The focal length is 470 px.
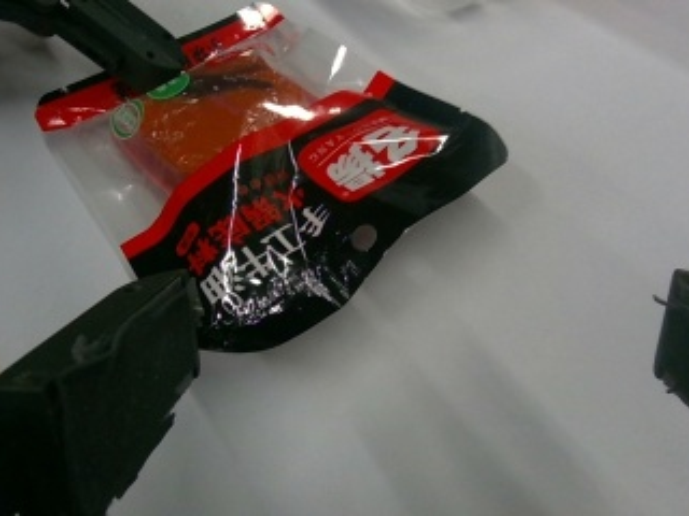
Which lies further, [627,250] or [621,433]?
[627,250]

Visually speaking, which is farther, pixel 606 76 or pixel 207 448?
pixel 606 76

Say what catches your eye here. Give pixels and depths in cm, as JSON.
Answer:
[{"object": "pouch", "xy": [283, 194], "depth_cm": 15.1}]

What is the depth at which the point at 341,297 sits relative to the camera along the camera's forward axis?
14.4 centimetres

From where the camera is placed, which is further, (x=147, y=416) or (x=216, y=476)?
(x=216, y=476)

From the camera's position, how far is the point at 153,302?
0.077 meters

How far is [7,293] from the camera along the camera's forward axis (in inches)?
6.90

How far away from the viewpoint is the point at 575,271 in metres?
0.155

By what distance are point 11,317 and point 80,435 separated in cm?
13.8

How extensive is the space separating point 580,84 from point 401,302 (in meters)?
0.131

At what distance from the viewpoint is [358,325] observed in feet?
0.507

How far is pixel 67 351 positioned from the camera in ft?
0.209

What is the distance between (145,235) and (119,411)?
0.334 ft

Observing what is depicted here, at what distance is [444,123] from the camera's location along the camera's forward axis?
0.512 ft

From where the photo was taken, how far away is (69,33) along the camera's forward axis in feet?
0.579

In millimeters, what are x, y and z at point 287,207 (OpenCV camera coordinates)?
(-18, -16, 149)

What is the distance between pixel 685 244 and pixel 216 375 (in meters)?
0.166

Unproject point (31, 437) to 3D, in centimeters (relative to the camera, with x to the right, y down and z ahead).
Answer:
(-3.6, 2.1, 5.7)
